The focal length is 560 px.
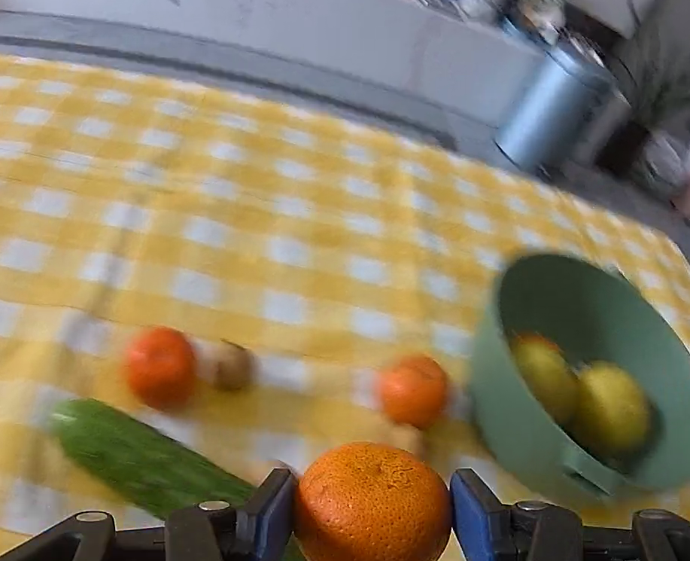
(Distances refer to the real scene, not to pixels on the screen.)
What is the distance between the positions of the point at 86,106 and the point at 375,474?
0.466 meters

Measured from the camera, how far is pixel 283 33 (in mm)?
1573

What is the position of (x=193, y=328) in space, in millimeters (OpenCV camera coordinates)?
(-93, 28, 334)

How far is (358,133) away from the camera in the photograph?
57.5cm

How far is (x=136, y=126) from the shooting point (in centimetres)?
46.5

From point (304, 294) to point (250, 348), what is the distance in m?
0.064

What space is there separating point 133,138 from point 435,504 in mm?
422

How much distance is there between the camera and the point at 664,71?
1.811m

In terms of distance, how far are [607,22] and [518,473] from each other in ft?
6.592

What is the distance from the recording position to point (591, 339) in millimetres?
420

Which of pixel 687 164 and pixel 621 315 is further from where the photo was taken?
pixel 687 164

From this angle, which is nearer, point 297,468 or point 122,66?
point 297,468

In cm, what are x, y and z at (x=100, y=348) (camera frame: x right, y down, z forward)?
(-14.2, 3.6, 30.2)

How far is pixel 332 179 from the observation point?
0.501m

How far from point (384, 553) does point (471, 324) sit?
1.051 ft

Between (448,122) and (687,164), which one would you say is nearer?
(448,122)

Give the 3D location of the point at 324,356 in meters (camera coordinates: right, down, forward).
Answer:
(-0.013, 0.048, 0.354)

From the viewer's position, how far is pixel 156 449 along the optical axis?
0.237 m

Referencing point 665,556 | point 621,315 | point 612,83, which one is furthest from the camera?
point 612,83

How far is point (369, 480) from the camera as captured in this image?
12.6 centimetres

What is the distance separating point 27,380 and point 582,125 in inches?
64.76

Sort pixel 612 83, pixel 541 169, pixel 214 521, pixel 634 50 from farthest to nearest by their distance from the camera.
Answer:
pixel 634 50 → pixel 541 169 → pixel 612 83 → pixel 214 521

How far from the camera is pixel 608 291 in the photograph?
0.405 metres
